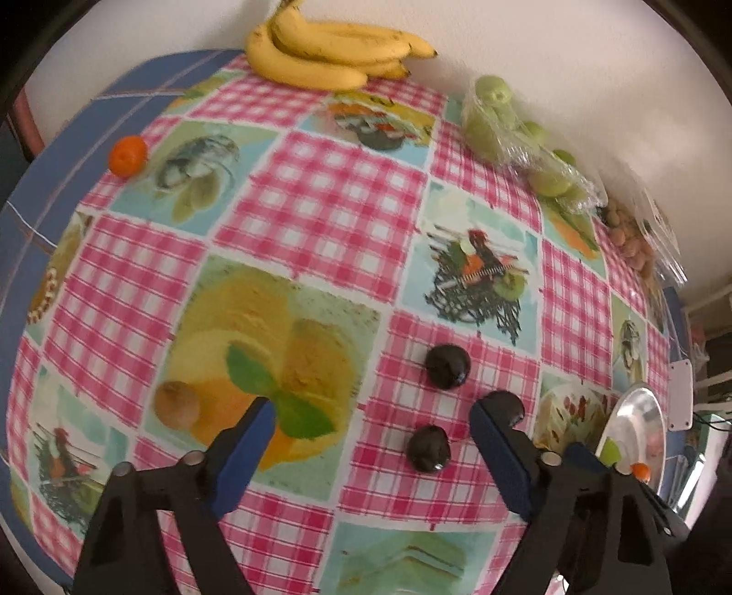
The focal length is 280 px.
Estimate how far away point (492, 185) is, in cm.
22.5
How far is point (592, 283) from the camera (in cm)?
23.0
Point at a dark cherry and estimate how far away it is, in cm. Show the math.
Position in the image: (446, 362)
Endpoints: (442, 344), (454, 387)
Span in pixels = √((454 − 442)² + (387 − 344)²) = 45 px
Actual span ≈ 2.5 cm
Depth = focal length × actual span / span in pixels = 280 × 2.5 / 45 = 15.6 cm
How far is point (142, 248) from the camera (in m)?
0.138
